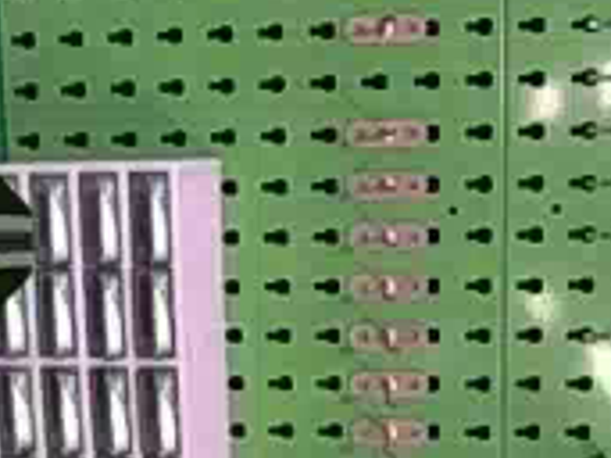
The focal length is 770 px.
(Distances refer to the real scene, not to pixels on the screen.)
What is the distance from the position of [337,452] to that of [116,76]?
437 mm

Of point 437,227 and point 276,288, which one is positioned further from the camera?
point 276,288

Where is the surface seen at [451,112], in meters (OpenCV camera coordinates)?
(0.141, -0.111, 0.736)

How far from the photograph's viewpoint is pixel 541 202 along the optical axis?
0.735 metres

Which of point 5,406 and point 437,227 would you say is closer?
point 5,406

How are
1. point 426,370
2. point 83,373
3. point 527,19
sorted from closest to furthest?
point 83,373, point 527,19, point 426,370

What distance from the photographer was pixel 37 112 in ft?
2.571

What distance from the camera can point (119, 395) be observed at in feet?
2.099

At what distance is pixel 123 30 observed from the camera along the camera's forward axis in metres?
0.765

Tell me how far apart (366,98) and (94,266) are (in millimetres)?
298

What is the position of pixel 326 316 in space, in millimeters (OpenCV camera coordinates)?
(22, 88, 771)

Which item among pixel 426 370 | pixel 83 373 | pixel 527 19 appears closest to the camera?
pixel 83 373

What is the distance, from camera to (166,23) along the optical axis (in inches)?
29.88

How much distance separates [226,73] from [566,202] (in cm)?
35.1

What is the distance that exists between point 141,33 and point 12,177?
0.208 metres

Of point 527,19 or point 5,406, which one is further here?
point 527,19

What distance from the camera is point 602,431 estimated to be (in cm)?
75.2

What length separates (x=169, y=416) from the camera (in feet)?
2.082

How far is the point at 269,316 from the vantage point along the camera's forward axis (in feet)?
2.553

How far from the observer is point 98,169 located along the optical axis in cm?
62.5

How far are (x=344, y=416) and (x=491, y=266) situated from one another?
0.212m

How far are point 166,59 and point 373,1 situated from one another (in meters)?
0.209

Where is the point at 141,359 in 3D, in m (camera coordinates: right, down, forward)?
(-0.134, 0.107, 0.637)
